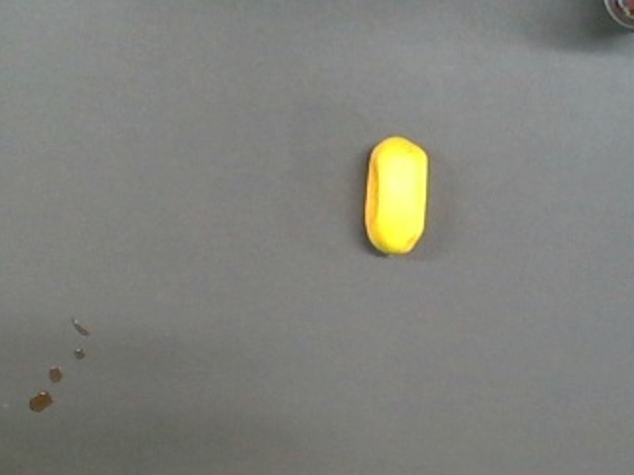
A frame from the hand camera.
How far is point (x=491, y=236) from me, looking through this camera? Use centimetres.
~57.4 cm

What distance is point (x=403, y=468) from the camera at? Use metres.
~0.597 m

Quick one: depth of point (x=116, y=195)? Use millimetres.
~578 mm

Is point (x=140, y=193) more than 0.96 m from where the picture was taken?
no

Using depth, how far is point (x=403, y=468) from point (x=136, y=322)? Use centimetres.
~24.3 cm

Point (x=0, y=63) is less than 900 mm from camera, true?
yes

